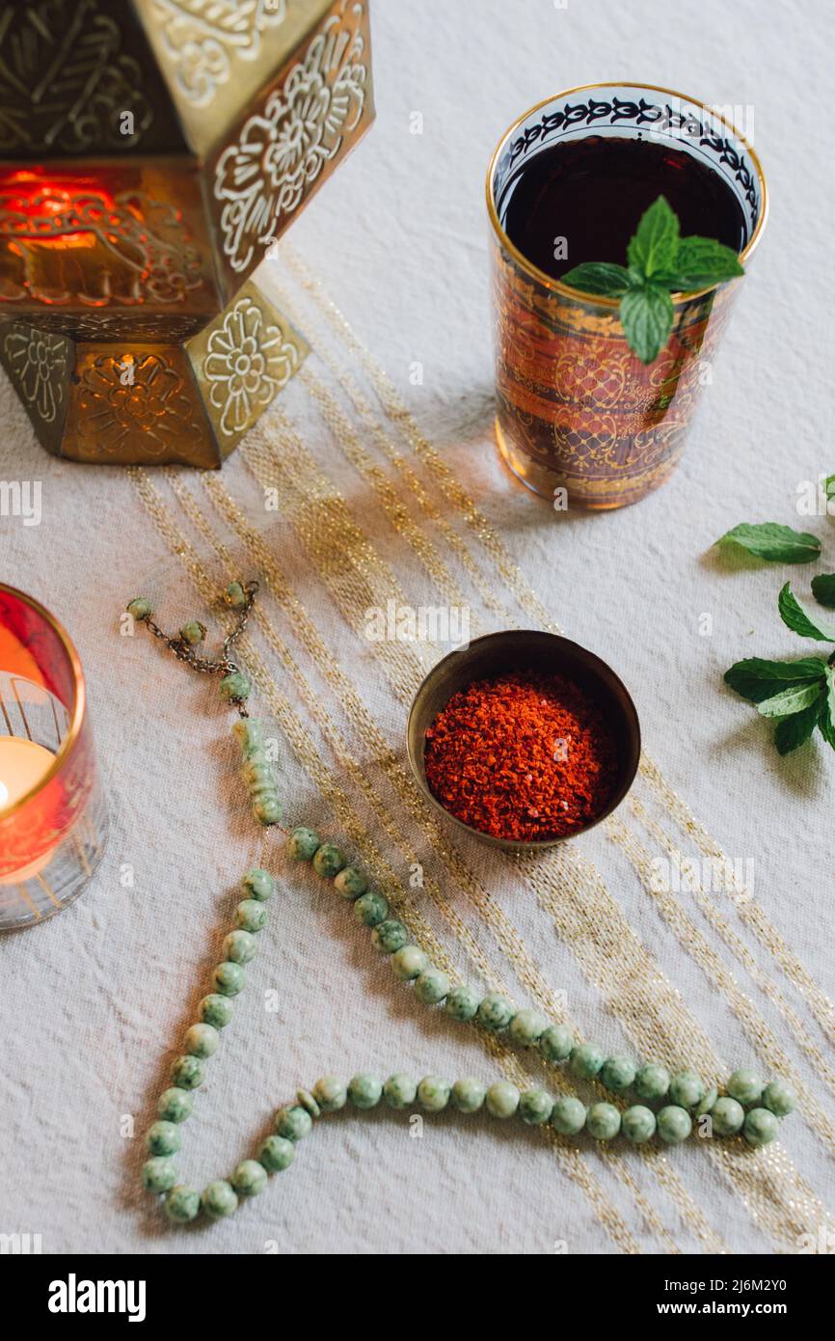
Input: Pick the nearer of point column 398, row 0 and the gold decorated tea glass near column 583, row 337.
A. point column 398, row 0
B. the gold decorated tea glass near column 583, row 337
Output: B
Input: How far away from the viewer does the small brass bowl near column 540, row 661 sit?
A. 0.552 m
B. 0.866 m
Output: A
Input: i need the depth for point column 119, row 991
A. 0.319 m
B. 0.533 m
C. 0.191 m
Output: B
Input: Checking: how far is point column 41, row 550 from my camera right now?
A. 0.370 m
B. 0.586 m
Output: B
Input: How far is point column 195, row 1138 from me, looking through this camera?
A. 0.519 m
B. 0.358 m
Output: A
